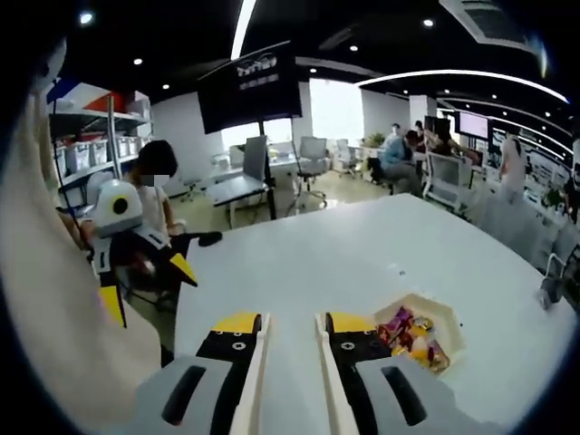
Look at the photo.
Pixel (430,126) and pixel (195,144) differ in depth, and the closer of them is pixel (430,126).
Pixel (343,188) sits 356 centimeters from the camera.
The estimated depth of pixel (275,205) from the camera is 268 centimeters.
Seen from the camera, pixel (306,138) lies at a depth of 300 centimeters.
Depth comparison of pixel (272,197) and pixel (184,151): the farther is pixel (184,151).
